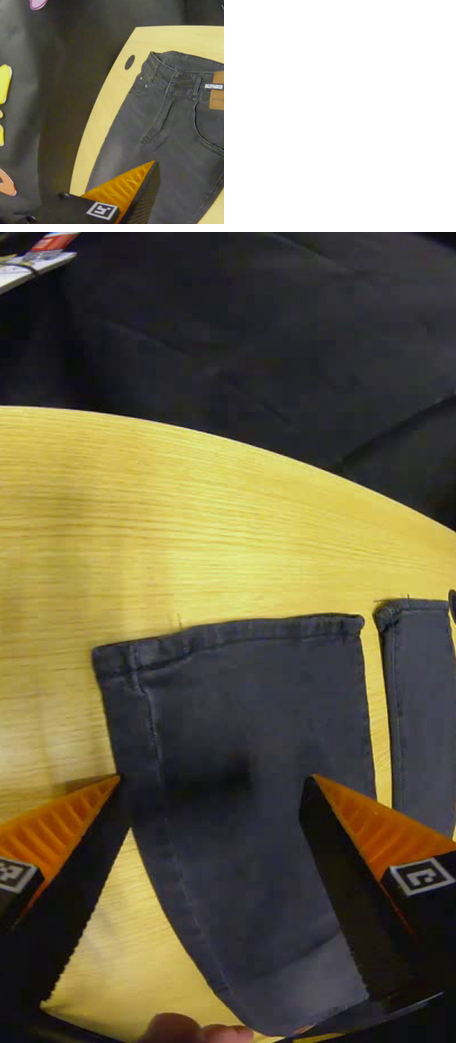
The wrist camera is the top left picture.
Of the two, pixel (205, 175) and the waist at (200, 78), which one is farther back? waist at (200, 78)
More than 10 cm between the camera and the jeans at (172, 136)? Yes
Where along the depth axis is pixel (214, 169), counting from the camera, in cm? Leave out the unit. 20.0
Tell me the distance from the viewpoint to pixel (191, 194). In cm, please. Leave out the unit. 22.4
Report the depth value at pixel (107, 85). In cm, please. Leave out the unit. 64.3
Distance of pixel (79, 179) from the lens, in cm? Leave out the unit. 71.2
